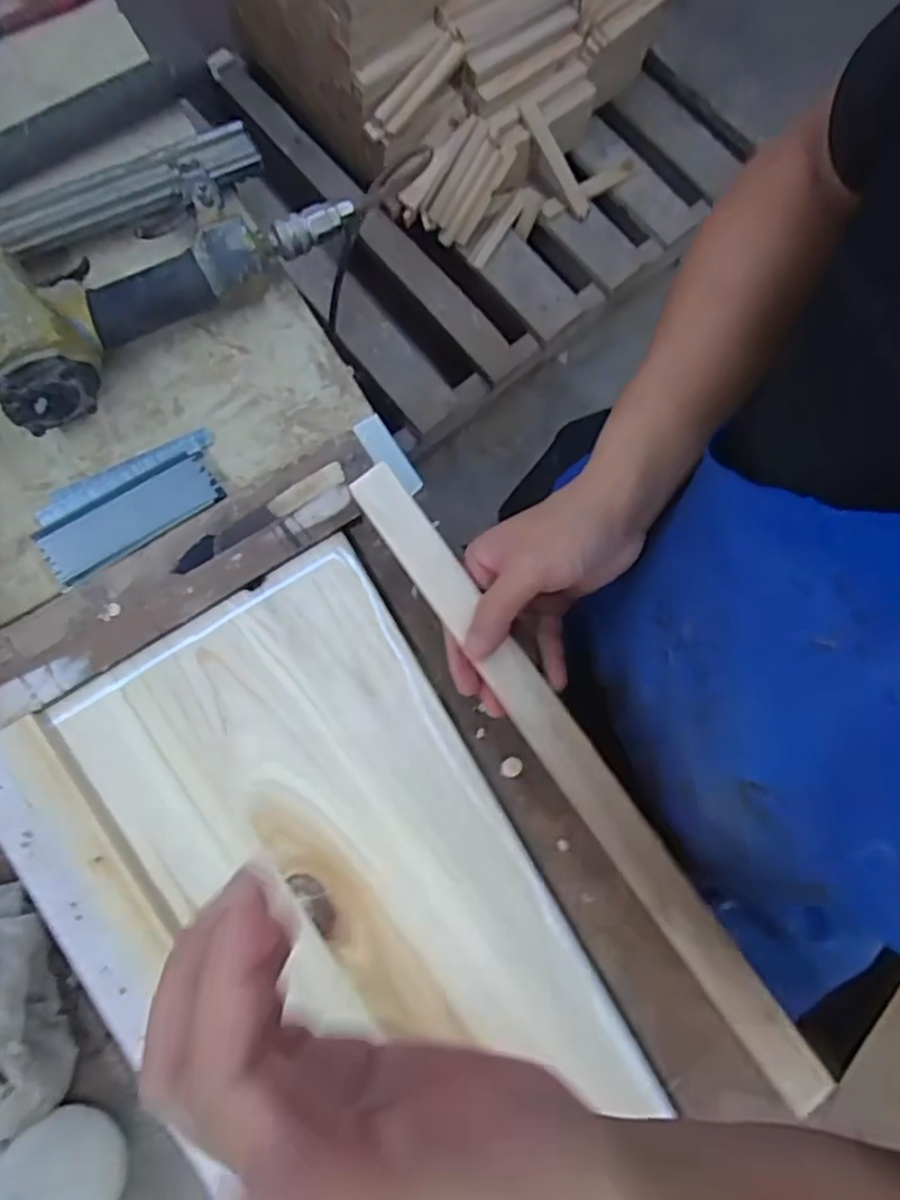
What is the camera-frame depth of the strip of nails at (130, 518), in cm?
45.6
